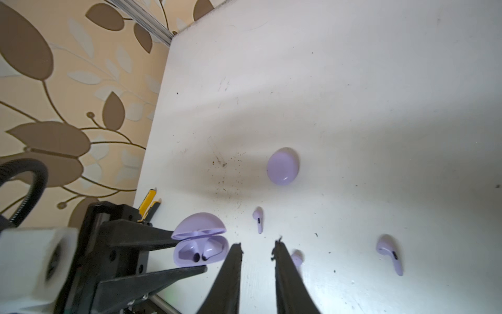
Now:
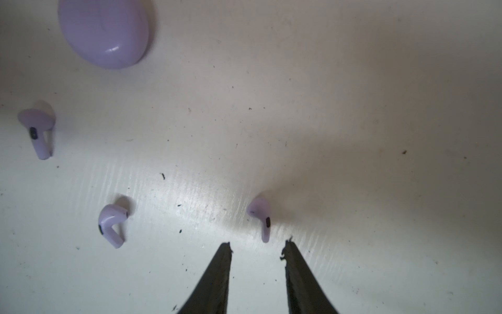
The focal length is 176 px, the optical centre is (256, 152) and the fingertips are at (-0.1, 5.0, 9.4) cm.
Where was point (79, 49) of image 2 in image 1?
[273, 181]
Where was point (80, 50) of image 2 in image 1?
[274, 181]
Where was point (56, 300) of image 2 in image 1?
out of view
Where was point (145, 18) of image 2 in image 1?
[295, 161]
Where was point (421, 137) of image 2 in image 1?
out of view
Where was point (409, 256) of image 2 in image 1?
out of view
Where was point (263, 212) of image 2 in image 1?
[389, 248]
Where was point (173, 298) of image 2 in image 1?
out of view
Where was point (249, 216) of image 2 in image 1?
[380, 254]
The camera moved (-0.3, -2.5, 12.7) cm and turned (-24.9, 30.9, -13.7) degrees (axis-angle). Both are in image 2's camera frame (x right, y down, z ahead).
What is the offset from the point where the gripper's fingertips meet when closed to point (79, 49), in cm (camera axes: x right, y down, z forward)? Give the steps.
Same point in image 1: (273, 181)
Lens distortion: small
Corrected for the turn = (273, 181) rotated by (24.9, -30.9, 13.7) degrees = (173, 91)
Disparity in x = 173 - 79 = 94 px
Pixels from centre = 173 - 256 = -83 px
Depth = (focal length * move right - pixels from centre * move ahead) / disparity = (176 * (-0.3) - (-83) * 12.7) / 94 = (-52.8 - (-1054.1)) / 94 = 1001.3 / 94 = 10.7 cm
Right of the camera ≈ -10.8 cm
Down from the camera ≈ -5.9 cm
From the fingertips = (right, down, depth) - fingertips = (-10.8, -5.9, 10.7) - (-0.1, 5.0, 9.4) = (-10.7, -10.9, 1.3) cm
If I closed now, would that point be between the fingertips? no
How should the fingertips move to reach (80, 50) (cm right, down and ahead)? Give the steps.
Same point in image 1: (274, 181)
Lens distortion: small
Corrected for the turn = (274, 181) rotated by (24.9, -30.9, 13.7) degrees = (174, 92)
Disparity in x = 174 - 80 = 94 px
Pixels from centre = 174 - 256 = -82 px
Depth = (focal length * move right - pixels from centre * move ahead) / disparity = (176 * (-0.3) - (-82) * 12.7) / 94 = (-52.8 - (-1041.4)) / 94 = 988.6 / 94 = 10.5 cm
Right of the camera ≈ -10.5 cm
Down from the camera ≈ -5.7 cm
From the fingertips = (right, down, depth) - fingertips = (-10.5, -5.7, 10.5) - (-0.1, 5.0, 9.4) = (-10.4, -10.7, 1.1) cm
If I closed now, would that point be between the fingertips? no
